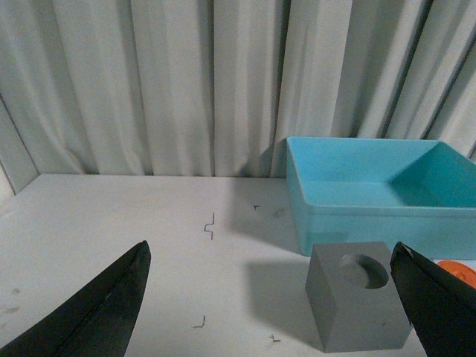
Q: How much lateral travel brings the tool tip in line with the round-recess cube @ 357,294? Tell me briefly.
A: Close to 11.3 cm to the right.
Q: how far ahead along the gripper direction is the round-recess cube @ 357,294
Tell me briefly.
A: Roughly 12.5 cm ahead of the tips.
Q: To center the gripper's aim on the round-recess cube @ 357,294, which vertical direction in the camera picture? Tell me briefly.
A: In the picture, down.
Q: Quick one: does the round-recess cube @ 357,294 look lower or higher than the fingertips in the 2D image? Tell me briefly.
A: The round-recess cube @ 357,294 is lower in the 2D image.
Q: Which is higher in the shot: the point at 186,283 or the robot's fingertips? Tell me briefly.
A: The robot's fingertips are higher in the shot.
